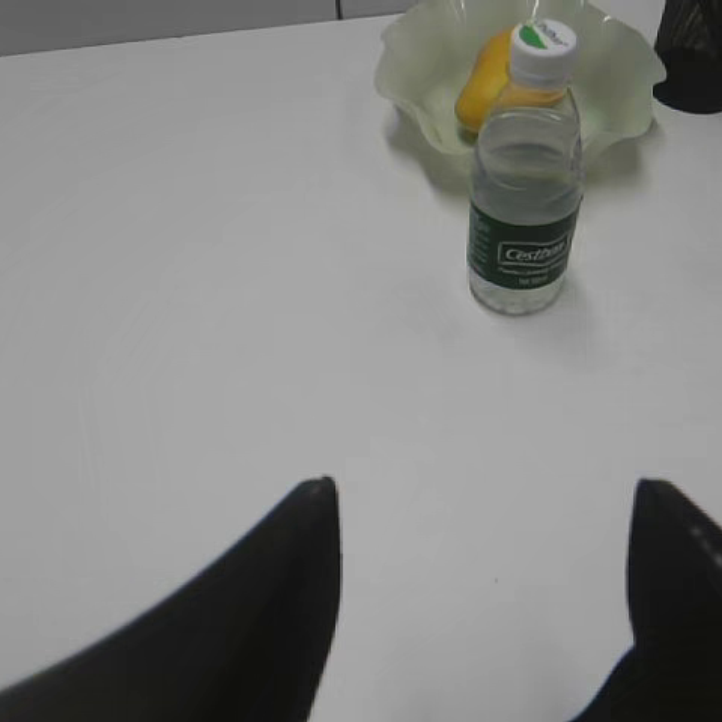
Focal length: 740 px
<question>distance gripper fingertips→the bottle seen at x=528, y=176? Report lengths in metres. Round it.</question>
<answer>Approximately 0.28 metres.</answer>
